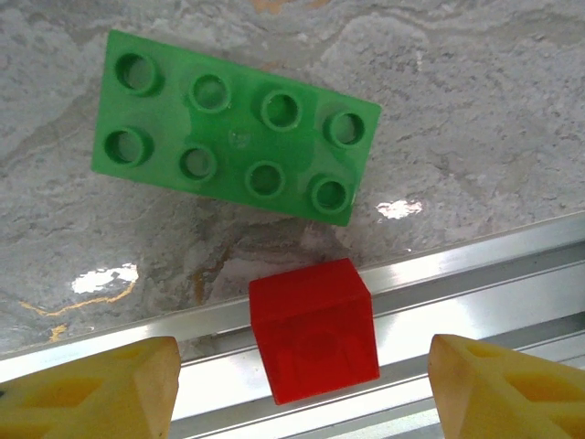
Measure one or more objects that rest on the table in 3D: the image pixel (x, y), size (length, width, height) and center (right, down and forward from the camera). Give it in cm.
red cube: [313, 327]; [3.1, 3.1, 2.3]; [0.6, 3.1, 10.7] cm

